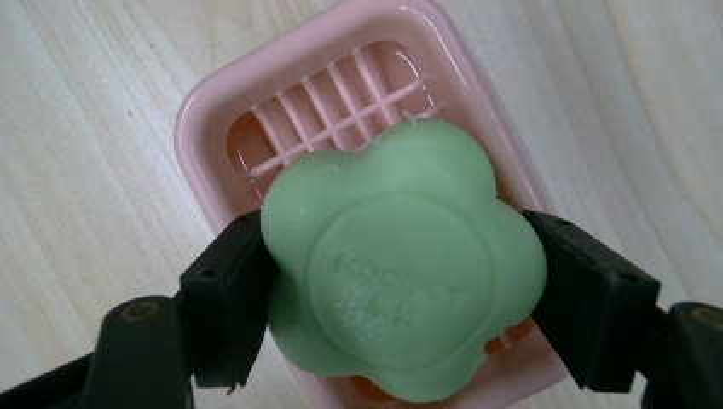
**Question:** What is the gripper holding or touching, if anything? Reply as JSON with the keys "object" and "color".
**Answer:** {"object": "soap", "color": "green"}

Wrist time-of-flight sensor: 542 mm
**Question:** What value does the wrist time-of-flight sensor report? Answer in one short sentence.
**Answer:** The wrist time-of-flight sensor reports 542 mm.

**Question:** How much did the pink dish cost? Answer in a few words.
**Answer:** Can't tell from the photo.

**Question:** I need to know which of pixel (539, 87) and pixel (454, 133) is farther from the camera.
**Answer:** pixel (539, 87)

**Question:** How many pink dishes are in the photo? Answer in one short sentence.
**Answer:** There is one pink dish.

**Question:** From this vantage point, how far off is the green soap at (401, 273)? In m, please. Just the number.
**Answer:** 0.068

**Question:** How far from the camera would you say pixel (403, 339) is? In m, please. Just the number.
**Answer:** 0.070

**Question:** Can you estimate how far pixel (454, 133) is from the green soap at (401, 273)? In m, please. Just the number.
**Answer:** 0.028

